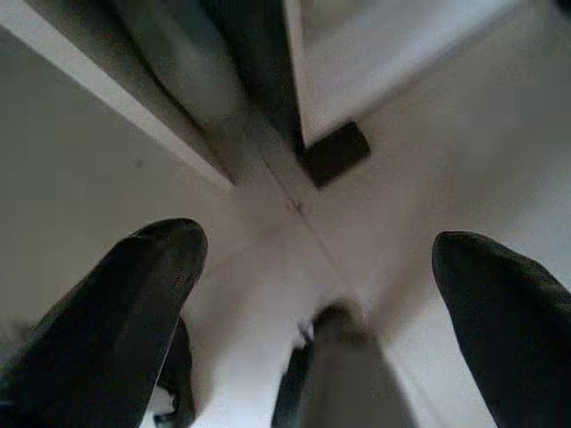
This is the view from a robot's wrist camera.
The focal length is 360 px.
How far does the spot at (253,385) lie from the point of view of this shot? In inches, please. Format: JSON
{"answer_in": 23.6}
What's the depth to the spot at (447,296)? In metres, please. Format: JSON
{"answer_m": 0.098}
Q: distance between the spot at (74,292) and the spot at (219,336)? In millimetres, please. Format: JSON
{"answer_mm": 583}
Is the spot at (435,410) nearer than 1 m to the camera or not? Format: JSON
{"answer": true}
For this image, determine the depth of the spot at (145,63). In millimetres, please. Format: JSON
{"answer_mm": 453}
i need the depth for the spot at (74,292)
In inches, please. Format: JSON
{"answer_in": 2.6}
